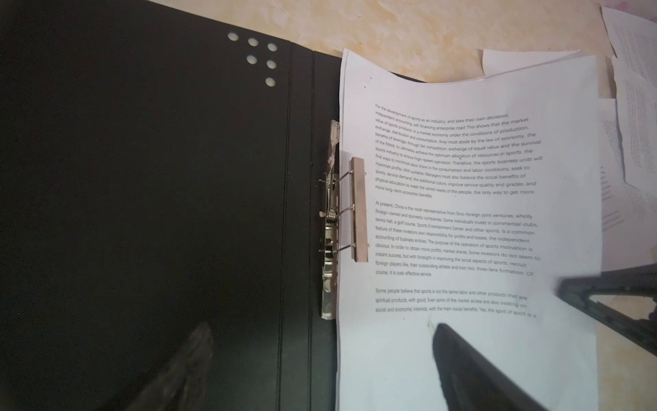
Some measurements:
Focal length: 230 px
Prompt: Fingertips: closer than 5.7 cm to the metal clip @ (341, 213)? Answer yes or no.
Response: No

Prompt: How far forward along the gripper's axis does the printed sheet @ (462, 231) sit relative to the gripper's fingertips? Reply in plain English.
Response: The along-axis distance from the fingertips to the printed sheet @ (462, 231) works out to 11.4 cm.

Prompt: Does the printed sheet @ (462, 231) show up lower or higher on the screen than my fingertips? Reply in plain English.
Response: The printed sheet @ (462, 231) is higher in the photo.

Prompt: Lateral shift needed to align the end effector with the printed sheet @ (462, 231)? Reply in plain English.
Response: To line the gripper up with the printed sheet @ (462, 231), it needs to move 13.2 cm right.

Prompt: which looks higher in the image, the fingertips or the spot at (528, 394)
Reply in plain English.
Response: In the image, the fingertips appear higher than the spot at (528, 394).

